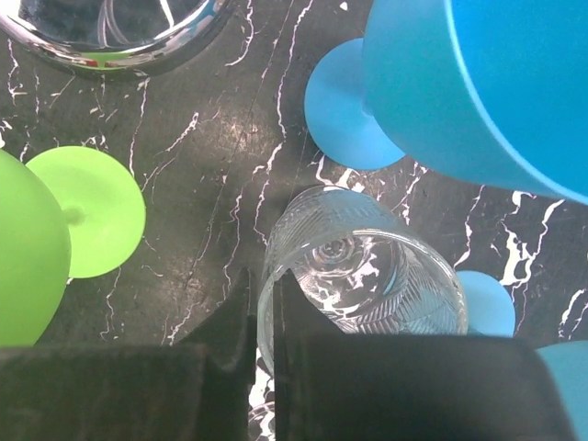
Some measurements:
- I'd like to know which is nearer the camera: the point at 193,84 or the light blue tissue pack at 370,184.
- No light blue tissue pack in view.
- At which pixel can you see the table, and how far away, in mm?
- 186,184, 226 mm
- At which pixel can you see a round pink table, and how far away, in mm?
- Not found.
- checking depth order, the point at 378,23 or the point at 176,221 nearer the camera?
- The point at 378,23.
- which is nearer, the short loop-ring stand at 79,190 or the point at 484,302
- Short loop-ring stand not found.
